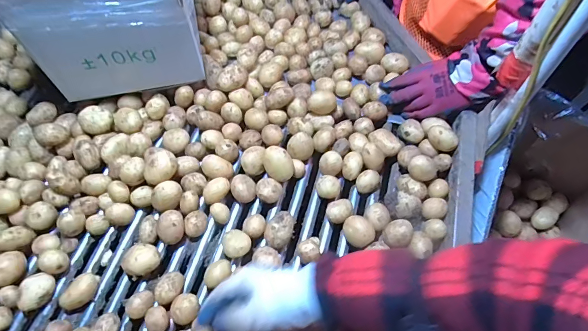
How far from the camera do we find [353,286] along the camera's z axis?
0.364 meters

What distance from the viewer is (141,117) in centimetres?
65.4

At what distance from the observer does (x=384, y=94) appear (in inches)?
26.19

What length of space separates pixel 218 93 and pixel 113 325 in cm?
39.9

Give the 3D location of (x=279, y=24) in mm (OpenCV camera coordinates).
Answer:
(-32, -300, 774)

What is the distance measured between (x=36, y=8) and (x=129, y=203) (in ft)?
0.982

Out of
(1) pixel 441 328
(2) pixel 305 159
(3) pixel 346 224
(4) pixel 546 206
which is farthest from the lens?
(4) pixel 546 206

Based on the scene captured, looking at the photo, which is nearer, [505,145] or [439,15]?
[505,145]

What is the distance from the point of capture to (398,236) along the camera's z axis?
20.92 inches

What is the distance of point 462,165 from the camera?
0.569 meters

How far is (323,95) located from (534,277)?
0.423 m

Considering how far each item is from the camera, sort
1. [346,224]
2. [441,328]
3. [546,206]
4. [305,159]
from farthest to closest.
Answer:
[546,206], [305,159], [346,224], [441,328]

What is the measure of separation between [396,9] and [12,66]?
0.828 m

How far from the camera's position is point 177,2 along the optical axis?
519 millimetres

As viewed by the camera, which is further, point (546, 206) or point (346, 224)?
point (546, 206)

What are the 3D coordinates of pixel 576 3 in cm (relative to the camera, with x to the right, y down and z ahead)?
(30.5, -17.5, 39.1)

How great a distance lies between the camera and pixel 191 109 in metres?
0.670

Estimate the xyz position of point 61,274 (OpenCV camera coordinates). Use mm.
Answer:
(-353, 166, 553)

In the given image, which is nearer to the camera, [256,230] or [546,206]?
[256,230]

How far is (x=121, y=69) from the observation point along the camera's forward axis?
610 millimetres

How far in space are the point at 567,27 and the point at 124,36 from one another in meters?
0.597

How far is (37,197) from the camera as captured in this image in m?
0.588

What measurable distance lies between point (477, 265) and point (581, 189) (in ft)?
1.839
